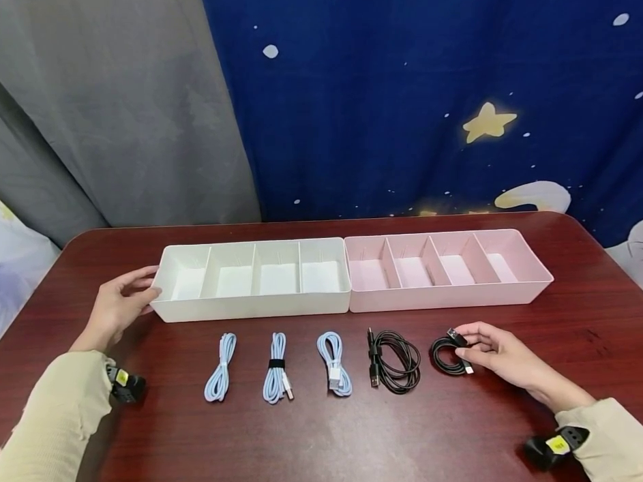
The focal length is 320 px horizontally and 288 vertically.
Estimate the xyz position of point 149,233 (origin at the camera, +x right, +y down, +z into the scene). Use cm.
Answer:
(-34.7, -1.6, 64.3)

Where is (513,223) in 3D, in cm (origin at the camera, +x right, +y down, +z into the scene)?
(38.6, -3.9, 65.5)

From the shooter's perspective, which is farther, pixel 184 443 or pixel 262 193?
pixel 262 193

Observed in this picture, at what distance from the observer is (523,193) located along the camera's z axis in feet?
2.039

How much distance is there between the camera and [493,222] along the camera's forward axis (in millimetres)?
657

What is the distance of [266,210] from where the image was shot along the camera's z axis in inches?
24.55

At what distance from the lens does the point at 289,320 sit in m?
0.494

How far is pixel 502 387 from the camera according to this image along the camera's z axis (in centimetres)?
42.3

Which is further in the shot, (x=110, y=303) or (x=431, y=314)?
(x=431, y=314)

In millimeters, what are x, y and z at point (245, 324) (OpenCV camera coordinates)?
(-116, 141, 488)

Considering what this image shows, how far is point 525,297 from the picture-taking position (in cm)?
49.4

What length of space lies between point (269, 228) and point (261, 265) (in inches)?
4.33

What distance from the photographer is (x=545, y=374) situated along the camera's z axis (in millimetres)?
355

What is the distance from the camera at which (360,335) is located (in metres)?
0.469

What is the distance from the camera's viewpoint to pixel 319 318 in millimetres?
497

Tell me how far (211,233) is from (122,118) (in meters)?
0.258

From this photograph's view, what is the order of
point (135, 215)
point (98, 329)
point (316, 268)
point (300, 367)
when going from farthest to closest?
point (135, 215) → point (316, 268) → point (300, 367) → point (98, 329)

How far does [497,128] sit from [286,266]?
42.0 centimetres

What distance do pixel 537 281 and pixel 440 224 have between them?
22.4cm

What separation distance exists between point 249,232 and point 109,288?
26.7 centimetres

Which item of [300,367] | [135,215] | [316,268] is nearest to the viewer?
[300,367]

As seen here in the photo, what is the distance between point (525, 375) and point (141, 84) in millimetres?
618

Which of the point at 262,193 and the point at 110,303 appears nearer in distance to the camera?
the point at 110,303
